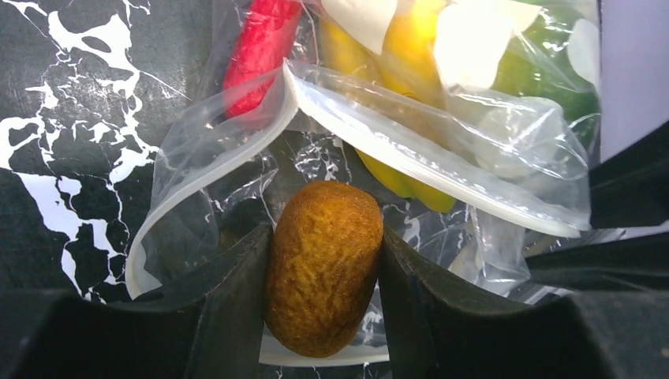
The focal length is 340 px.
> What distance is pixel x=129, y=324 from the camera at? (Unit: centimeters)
Approximately 4.4 cm.
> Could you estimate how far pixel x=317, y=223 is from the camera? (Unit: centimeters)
Estimated at 12.3 cm.
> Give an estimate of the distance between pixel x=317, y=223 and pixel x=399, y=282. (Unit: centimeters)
I get 3.9 cm.
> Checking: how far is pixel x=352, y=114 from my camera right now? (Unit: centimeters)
Close to 9.5 cm.
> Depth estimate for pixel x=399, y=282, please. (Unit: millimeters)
Maybe 96 mm.
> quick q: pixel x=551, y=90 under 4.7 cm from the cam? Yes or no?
No
